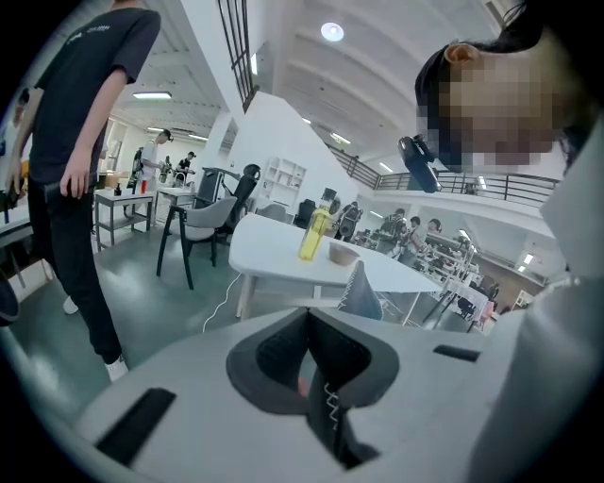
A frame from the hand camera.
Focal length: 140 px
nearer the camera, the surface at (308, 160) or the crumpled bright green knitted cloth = Not in the image.
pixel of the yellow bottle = (312, 234)
